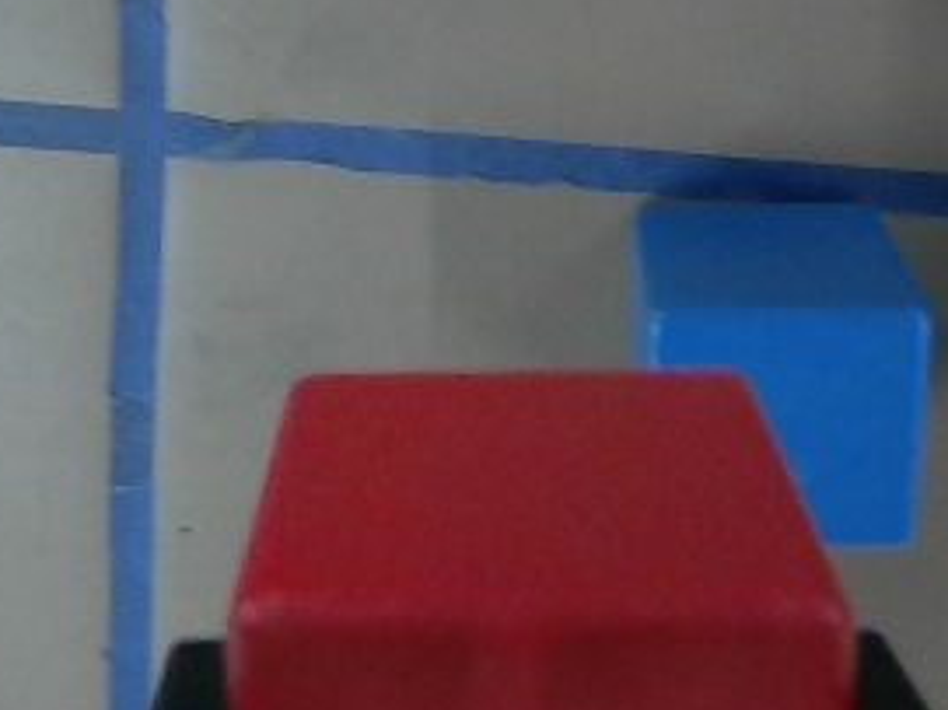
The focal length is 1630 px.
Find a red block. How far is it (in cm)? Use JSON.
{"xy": [540, 673], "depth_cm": 12.5}
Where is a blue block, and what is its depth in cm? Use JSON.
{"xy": [781, 295], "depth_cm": 28.9}
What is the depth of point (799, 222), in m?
0.318
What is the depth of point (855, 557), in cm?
35.6
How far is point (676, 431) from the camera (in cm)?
15.2
